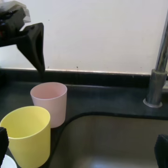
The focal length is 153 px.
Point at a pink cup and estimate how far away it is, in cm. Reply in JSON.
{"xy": [50, 103], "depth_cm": 30.0}
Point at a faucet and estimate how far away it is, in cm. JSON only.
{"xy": [164, 52], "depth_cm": 35.1}
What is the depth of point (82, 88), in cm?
49.5
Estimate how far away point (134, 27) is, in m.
0.43
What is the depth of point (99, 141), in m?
0.41
